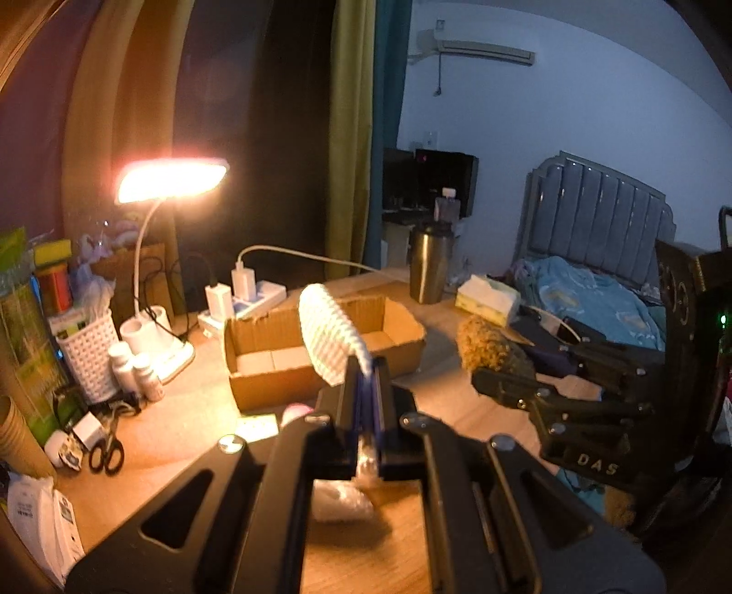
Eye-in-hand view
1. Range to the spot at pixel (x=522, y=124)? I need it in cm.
That's 157.0 cm.
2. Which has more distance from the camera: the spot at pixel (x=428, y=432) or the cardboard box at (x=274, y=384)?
My answer is the cardboard box at (x=274, y=384).
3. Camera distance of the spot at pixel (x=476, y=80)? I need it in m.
1.572 m.
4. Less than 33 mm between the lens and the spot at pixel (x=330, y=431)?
no
